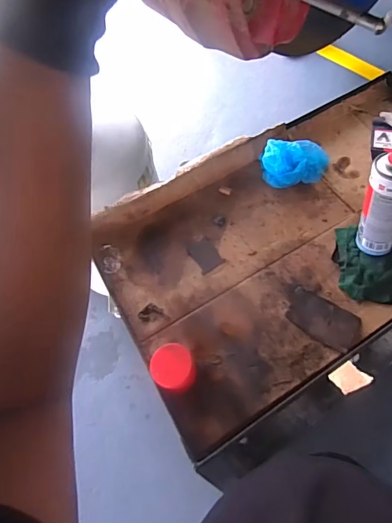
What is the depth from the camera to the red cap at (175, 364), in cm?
70.0
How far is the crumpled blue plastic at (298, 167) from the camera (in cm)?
91.9
